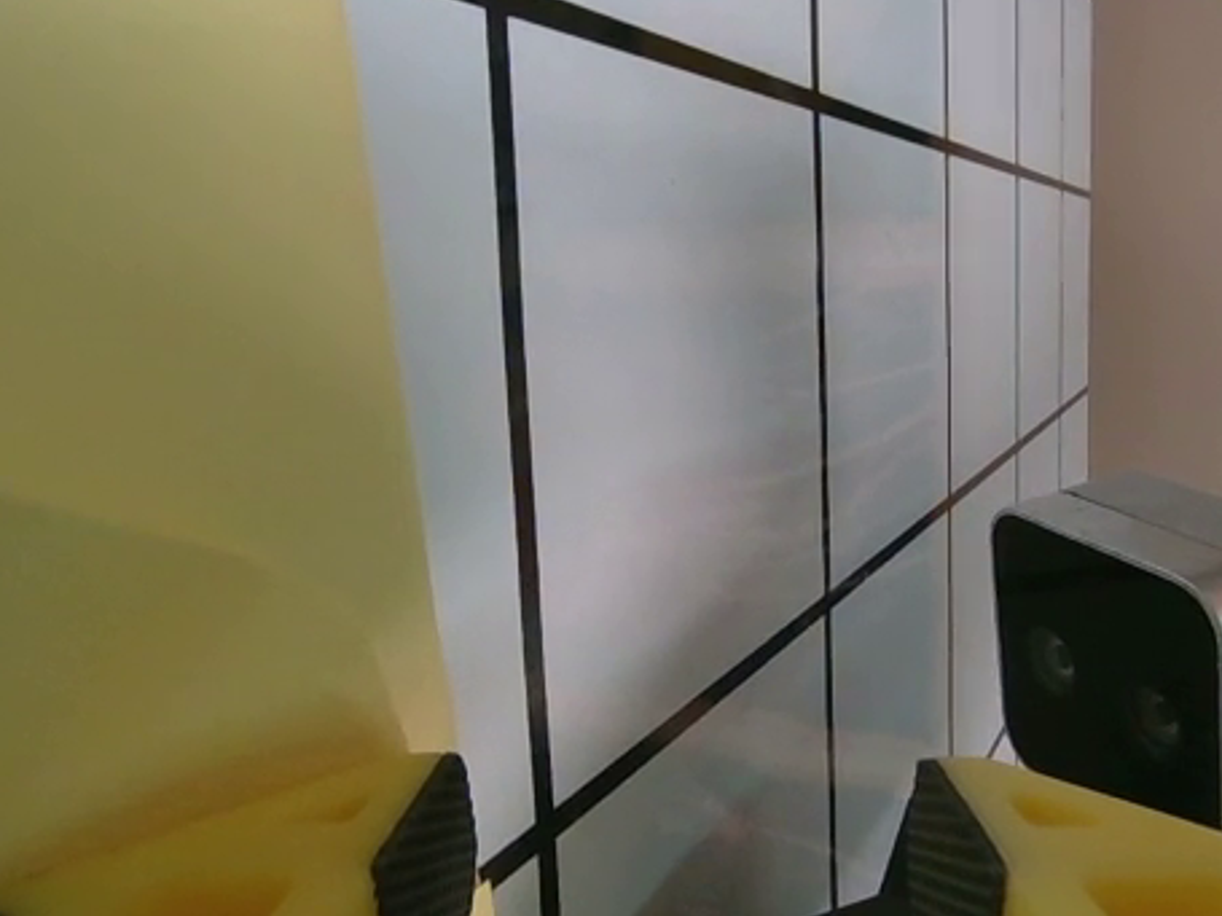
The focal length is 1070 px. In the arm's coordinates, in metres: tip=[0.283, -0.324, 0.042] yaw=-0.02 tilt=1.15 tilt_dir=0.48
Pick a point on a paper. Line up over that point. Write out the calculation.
Paper: pixel (89, 302)
Where the gripper would land: (418, 751)
Error right in the picture ≈ -0.036 m
Error up in the picture ≈ 0.043 m
Picture right, in the arm's axes = (cos(yaw), sin(yaw)) = (cos(-0.02), sin(-0.02)) = (1.000, -0.020)
Picture up, in the arm's axes = (-sin(yaw), cos(yaw)) = (0.020, 1.000)
Move = error right × picture right + error up × picture up = -0.036 × (1.000, -0.020) + 0.043 × (0.020, 1.000) = (-0.035, 0.044) m
Goal = tip + move = (0.283, -0.324) + (-0.035, 0.044) = (0.248, -0.280) m
Distance to move = √((-0.035)² + 0.044²) = 0.056 m
Lined up before moving (within 0.02 m)? 0.056 ≥ 0.02, so no
